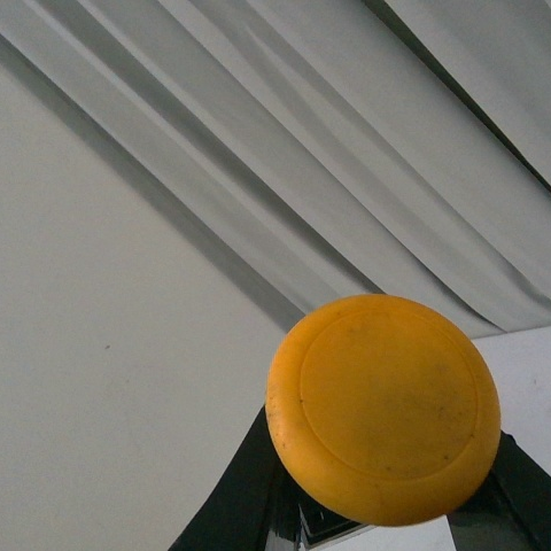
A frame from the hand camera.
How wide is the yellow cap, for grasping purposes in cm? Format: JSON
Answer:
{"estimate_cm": 3.6}
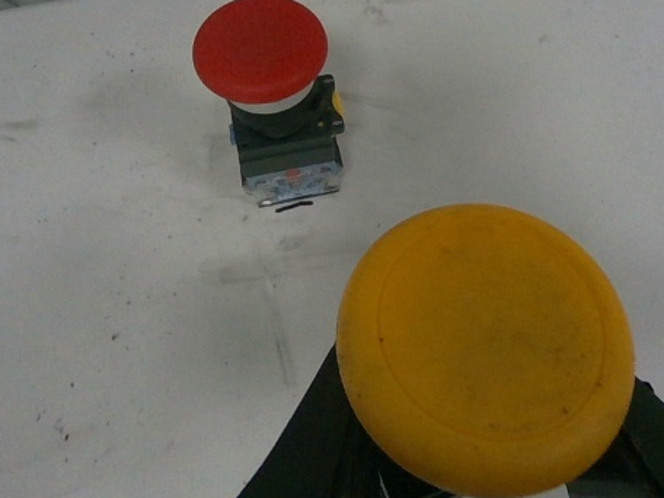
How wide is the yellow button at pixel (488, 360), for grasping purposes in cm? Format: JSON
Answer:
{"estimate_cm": 3.5}
